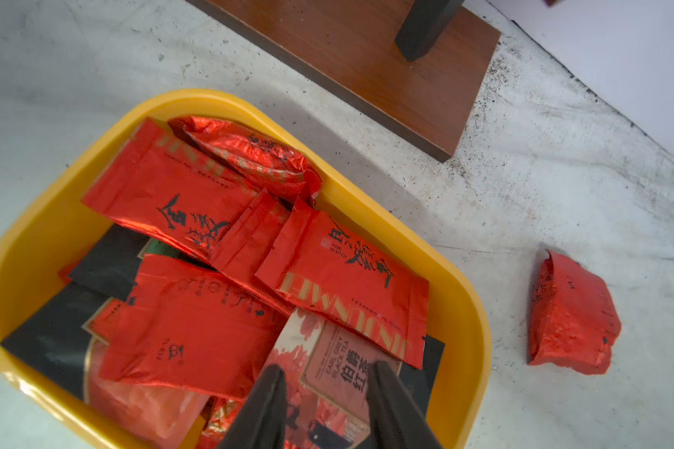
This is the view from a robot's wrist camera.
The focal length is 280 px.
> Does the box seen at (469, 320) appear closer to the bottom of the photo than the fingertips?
no
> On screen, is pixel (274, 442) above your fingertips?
no
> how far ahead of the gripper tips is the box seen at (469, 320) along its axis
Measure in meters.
0.066 m
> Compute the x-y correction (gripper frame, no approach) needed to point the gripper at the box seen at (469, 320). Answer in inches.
right: 3.5 in / down: 1.6 in
